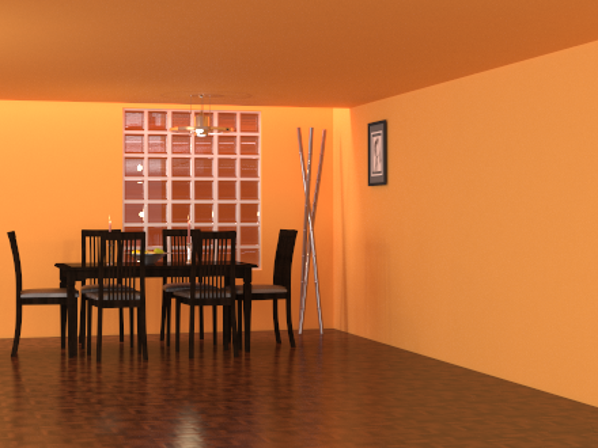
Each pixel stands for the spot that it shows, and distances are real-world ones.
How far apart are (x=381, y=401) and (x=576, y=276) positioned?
1.12 meters

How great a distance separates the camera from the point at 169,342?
27.3 ft

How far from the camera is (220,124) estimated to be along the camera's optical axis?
368 inches

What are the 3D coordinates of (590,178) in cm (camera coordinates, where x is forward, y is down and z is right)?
(567, -22, 138)

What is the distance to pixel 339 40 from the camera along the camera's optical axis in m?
5.58

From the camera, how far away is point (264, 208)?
9433mm

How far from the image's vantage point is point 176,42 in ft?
18.6

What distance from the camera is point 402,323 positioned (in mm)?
8099

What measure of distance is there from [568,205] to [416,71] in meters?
1.37

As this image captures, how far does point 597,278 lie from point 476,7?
5.26 ft

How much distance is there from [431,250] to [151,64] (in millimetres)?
2229

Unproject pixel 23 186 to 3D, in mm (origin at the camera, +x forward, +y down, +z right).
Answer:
(8931, -278, -2033)

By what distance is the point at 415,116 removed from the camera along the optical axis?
7854mm

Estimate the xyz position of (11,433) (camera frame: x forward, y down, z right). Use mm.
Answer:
(5021, 864, -1184)

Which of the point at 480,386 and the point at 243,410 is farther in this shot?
the point at 480,386

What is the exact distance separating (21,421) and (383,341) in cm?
363

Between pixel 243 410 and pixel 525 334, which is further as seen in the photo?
pixel 525 334

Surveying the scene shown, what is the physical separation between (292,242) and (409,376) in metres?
1.82

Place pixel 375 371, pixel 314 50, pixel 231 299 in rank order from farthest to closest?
pixel 231 299
pixel 375 371
pixel 314 50

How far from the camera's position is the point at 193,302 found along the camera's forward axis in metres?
7.65

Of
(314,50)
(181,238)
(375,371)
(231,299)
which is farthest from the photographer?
(181,238)

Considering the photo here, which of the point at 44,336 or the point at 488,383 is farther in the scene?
the point at 44,336

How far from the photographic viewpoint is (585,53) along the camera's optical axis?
5.71 meters
